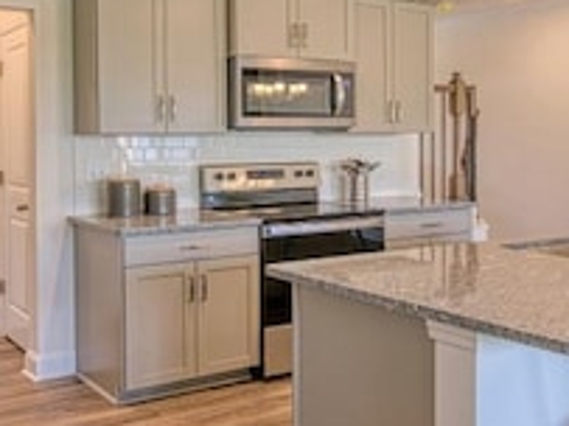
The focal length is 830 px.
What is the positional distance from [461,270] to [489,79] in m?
5.94

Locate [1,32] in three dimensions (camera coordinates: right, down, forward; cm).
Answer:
(-167, -107, 475)

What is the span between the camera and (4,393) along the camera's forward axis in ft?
13.1

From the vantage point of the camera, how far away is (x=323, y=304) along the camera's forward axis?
243cm

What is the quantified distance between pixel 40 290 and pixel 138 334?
26.0 inches

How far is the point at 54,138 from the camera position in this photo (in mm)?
4072

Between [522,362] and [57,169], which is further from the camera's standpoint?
[57,169]

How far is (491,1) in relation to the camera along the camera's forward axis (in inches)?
293

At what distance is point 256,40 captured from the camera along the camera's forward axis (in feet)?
14.1

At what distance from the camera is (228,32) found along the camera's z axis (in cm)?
427

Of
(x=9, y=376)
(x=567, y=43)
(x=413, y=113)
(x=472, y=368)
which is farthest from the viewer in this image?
(x=567, y=43)

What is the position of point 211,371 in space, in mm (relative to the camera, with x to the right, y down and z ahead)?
(-353, 743, 4028)

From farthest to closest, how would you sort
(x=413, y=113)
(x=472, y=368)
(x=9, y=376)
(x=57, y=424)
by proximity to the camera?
(x=413, y=113)
(x=9, y=376)
(x=57, y=424)
(x=472, y=368)

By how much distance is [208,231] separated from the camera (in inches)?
155

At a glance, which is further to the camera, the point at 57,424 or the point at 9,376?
the point at 9,376

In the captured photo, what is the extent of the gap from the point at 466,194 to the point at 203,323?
4.84 metres

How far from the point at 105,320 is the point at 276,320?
84 cm

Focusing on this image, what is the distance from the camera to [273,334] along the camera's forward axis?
417cm

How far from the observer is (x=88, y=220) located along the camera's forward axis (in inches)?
159

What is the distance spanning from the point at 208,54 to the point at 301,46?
536mm

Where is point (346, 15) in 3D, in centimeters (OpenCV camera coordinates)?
(34, -111, 459)

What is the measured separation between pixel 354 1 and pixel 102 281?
2.15 m

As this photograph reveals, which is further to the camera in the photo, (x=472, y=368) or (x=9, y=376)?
(x=9, y=376)
